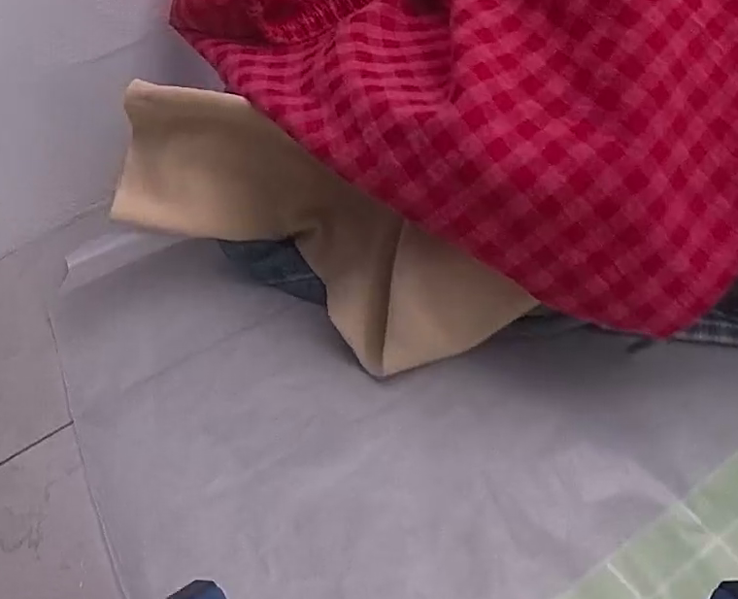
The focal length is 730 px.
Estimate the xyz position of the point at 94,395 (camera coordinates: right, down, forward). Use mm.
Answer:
(-138, 43, 344)

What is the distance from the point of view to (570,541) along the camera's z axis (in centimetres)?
27.0

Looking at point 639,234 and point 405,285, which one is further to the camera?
point 405,285

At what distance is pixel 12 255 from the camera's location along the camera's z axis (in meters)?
0.430

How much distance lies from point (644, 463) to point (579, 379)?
5.3cm

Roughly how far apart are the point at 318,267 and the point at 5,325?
187 millimetres

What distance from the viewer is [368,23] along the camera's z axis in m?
0.327

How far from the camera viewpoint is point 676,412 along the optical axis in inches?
12.29

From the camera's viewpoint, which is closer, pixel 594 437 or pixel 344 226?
pixel 594 437

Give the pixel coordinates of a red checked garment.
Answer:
(565, 80)

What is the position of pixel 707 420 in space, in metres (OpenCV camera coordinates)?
(0.156, 0.053, 0.308)

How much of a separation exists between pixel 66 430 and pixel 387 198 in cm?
19.0

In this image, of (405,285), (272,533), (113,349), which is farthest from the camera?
(113,349)

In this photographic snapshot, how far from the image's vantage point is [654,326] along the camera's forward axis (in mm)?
277

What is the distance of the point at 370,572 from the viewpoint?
0.886 feet

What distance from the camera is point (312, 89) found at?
1.047 ft

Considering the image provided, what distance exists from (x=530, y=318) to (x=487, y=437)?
6.8 cm

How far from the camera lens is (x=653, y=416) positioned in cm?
31.1
